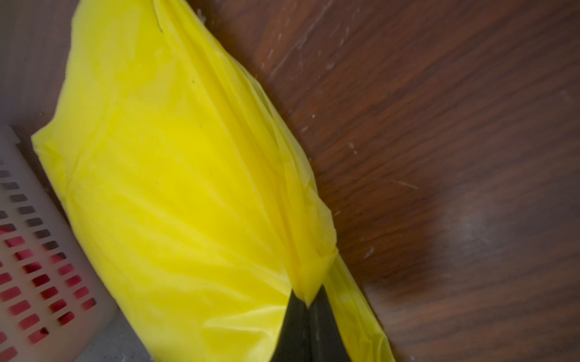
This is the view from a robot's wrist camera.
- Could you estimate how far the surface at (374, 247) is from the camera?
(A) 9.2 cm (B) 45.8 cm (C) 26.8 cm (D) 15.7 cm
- A
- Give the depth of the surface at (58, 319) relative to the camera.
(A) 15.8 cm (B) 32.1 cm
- A
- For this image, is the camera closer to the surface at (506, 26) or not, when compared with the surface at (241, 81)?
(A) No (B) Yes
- B
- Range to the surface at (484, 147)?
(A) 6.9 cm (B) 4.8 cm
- A
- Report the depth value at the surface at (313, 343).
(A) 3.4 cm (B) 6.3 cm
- B
